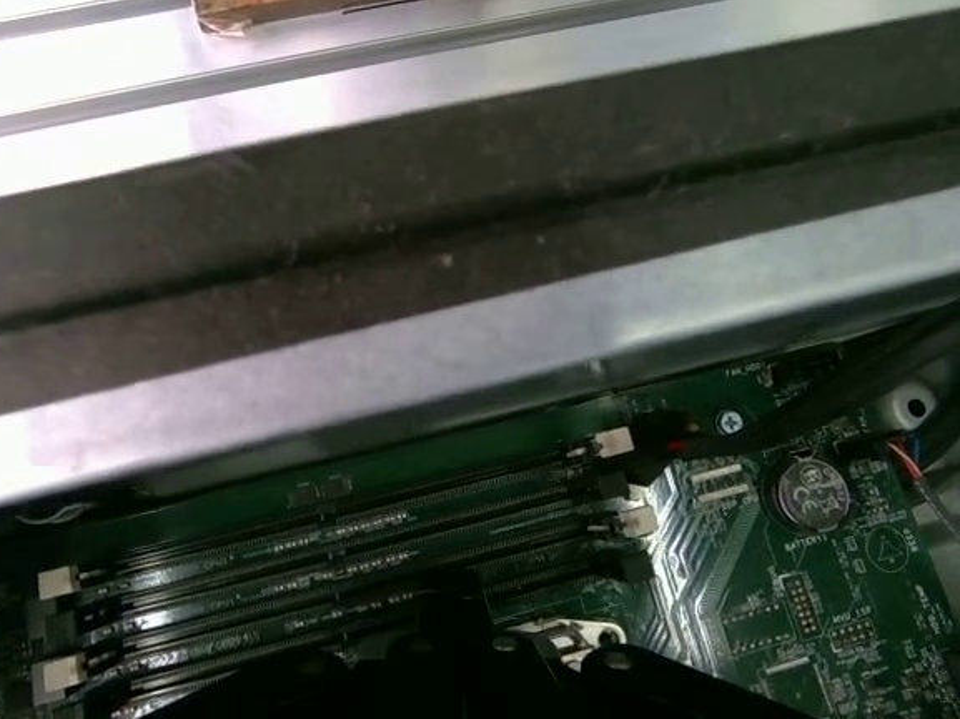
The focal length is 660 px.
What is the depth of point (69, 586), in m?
0.156
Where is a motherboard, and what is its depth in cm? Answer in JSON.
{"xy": [772, 570], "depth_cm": 18.1}
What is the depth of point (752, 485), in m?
0.186
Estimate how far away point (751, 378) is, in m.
0.194
